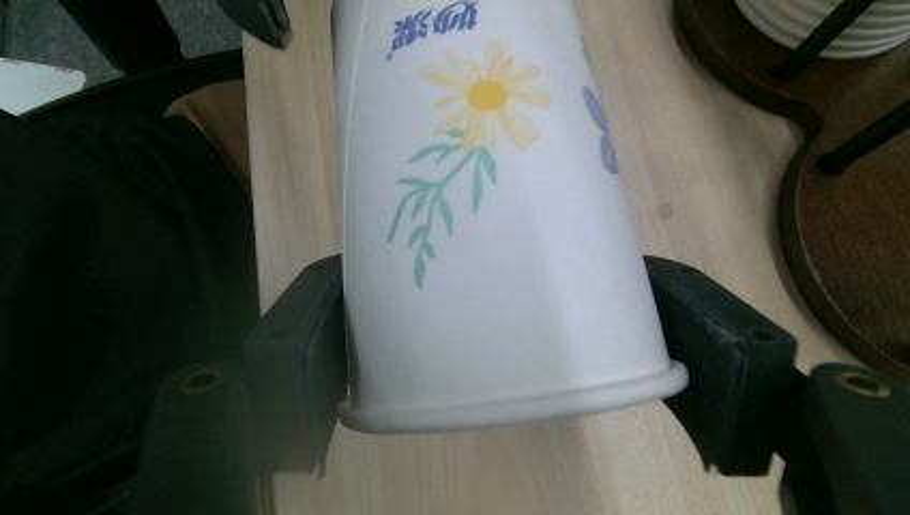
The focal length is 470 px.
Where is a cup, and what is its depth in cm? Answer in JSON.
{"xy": [494, 215], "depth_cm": 5.8}
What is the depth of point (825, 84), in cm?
16.5
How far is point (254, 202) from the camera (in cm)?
17.9
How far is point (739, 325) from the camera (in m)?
0.06
